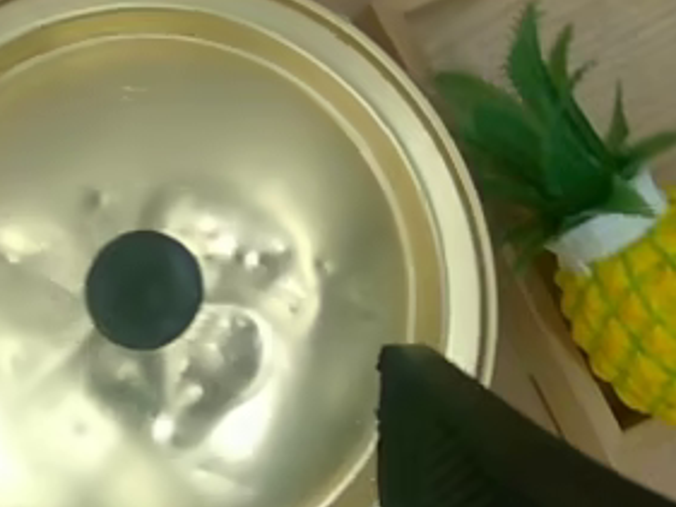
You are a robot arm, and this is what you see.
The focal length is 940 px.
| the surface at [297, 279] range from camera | 0.23 meters. |
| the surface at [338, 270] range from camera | 0.24 meters. |
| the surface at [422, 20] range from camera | 0.32 meters. |
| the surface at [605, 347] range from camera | 0.28 meters. |
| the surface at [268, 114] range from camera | 0.24 meters. |
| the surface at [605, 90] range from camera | 0.33 meters. |
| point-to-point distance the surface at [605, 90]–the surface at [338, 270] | 0.14 meters. |
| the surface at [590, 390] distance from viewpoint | 0.30 meters. |
